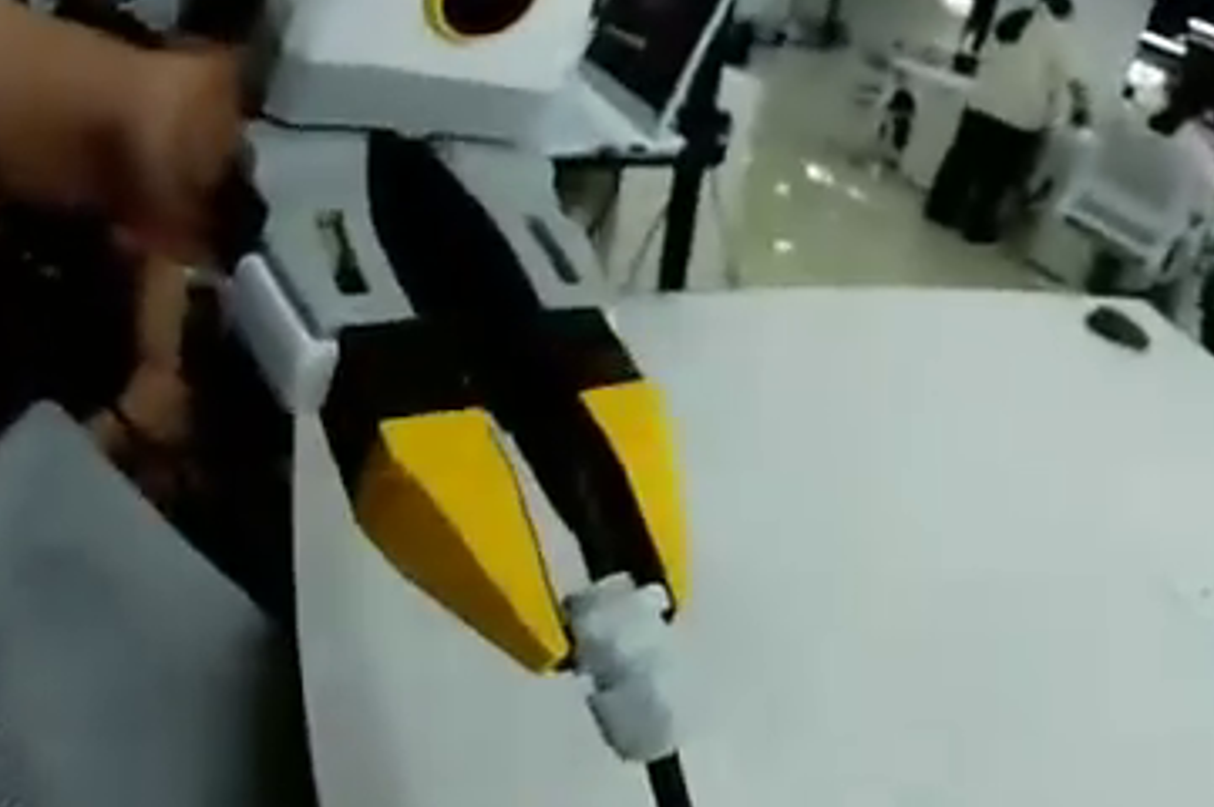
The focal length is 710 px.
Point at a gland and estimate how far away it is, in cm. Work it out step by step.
Position in the image: (620, 670)
Edge pixels: (610, 576), (643, 762)
Apparent size = √((643 - 610)² + (762 - 576)²) = 189 px
Physical size ≈ 3.4 cm
Distance from the camera = focal length · physical size / apparent size = 710 · 3.4 / 189 = 12.8 cm
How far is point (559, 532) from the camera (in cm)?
40.1
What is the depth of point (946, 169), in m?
3.402
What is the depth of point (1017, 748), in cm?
34.2
